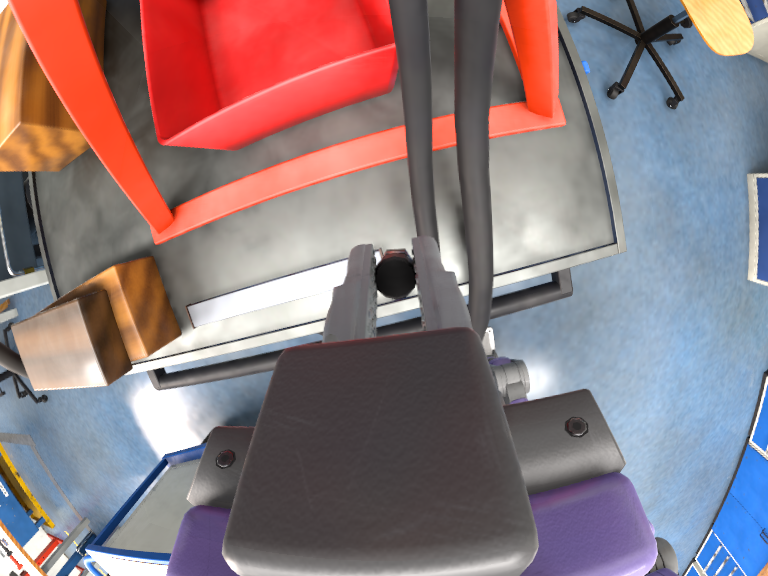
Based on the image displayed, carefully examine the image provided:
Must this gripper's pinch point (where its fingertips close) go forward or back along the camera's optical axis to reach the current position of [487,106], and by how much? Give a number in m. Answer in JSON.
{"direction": "forward", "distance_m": 0.021}

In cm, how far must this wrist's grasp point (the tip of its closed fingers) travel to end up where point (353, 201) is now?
16.8

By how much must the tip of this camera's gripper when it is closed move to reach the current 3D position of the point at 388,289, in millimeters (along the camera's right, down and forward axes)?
(-3, 16, -19)

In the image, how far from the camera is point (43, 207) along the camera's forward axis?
33.3 centimetres

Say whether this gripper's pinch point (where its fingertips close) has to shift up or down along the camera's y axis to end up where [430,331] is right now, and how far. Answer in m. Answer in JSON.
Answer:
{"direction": "down", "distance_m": 0.022}

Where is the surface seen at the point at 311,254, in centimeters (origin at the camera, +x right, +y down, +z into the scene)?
(-7.0, -3.3, 33.2)

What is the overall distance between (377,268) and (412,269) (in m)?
0.015

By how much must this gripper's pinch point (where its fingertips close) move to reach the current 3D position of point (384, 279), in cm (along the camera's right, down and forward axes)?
(-0.5, 1.2, -2.0)

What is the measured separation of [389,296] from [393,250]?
0.035 metres

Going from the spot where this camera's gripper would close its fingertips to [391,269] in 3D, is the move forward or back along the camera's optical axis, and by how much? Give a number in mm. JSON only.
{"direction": "back", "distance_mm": 21}

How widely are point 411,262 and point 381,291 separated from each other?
0.018 m

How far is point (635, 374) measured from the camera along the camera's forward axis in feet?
4.277

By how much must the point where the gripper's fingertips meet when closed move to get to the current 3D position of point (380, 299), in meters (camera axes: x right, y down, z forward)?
(-0.008, 0.027, 0.170)

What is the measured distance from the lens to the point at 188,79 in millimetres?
242

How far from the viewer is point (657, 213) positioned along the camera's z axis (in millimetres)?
1141

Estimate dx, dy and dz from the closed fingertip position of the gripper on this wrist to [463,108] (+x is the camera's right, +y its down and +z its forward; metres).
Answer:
(0.044, -0.095, 0.023)

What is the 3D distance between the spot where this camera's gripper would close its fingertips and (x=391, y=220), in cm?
16.0

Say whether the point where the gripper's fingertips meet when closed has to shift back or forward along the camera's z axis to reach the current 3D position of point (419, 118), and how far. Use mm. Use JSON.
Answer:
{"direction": "forward", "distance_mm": 22}

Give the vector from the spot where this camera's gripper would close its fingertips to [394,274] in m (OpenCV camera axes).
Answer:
(-0.001, 0.010, -0.021)

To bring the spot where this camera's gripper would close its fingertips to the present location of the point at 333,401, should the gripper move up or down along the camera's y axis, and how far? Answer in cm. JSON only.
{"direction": "down", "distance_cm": 3.0}
